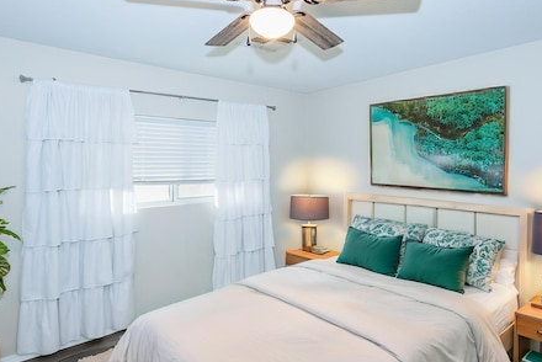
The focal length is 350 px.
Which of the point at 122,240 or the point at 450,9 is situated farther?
the point at 122,240

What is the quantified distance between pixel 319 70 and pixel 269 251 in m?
2.14

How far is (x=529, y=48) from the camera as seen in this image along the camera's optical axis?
97.7 inches

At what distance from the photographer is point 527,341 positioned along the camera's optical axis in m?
2.57

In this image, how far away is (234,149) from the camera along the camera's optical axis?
3940 millimetres

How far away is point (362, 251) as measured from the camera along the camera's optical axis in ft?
10.2

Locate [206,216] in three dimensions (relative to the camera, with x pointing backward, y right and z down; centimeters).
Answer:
(-389, -67, 36)

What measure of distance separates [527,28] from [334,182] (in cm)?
255

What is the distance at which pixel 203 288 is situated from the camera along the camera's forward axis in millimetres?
3926

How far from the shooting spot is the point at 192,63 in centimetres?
332

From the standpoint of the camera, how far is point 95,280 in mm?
3251

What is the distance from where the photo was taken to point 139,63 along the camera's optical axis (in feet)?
11.1

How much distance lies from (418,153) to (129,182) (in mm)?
2734

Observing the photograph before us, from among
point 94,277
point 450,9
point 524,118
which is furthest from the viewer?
point 94,277

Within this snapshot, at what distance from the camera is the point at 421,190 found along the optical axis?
3.31 meters

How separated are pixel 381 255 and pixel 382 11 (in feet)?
6.34

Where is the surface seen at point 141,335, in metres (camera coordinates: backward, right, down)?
(-2.24, -0.75, 0.90)

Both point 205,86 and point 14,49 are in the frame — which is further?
point 205,86

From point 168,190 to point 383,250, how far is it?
2200 mm

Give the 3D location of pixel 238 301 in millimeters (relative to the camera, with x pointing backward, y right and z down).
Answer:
(-2497, -205, 804)

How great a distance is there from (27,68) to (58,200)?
1070 mm

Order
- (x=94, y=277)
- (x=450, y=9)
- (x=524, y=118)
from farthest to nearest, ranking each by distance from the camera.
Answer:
1. (x=94, y=277)
2. (x=524, y=118)
3. (x=450, y=9)

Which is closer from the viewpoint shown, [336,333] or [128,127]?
[336,333]
